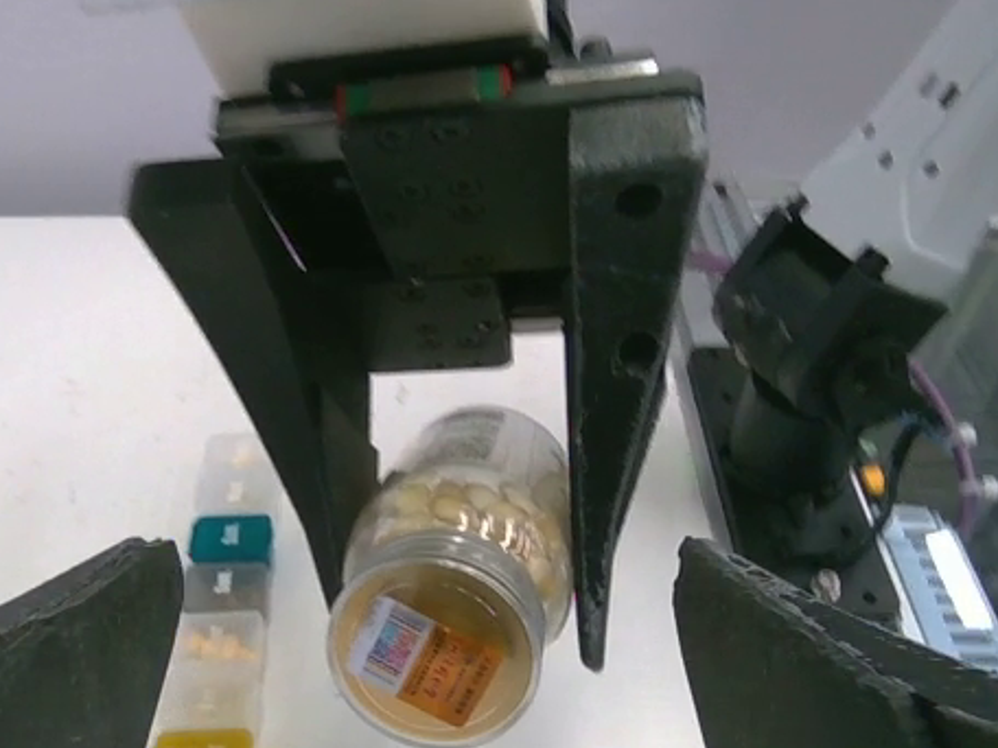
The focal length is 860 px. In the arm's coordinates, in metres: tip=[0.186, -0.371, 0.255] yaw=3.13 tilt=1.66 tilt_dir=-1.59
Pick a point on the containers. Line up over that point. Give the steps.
Containers: at (215, 690)
Where the gripper would land: (423, 585)
Error right in the image ≈ -0.100 m
Error up in the image ≈ 0.095 m (measured parallel to the ground, though from here the point appears below the landing spot)
Image right, in the arm's axes = (cos(yaw), sin(yaw)) = (cos(3.13), sin(3.13)) = (-1.000, 0.012)
Image up, in the arm's axes = (-sin(yaw), cos(yaw)) = (-0.012, -1.000)
Move = error right × image right + error up × image up = -0.100 × (-1.000, 0.012) + 0.095 × (-0.012, -1.000) = (0.099, -0.096) m
Target = tip + move = (0.186, -0.371) + (0.099, -0.096) = (0.285, -0.467) m
Distance to move = √(0.099² + (-0.096)²) = 0.138 m
Lined up before moving (within 0.02 m)? 0.138 ≥ 0.02, so no
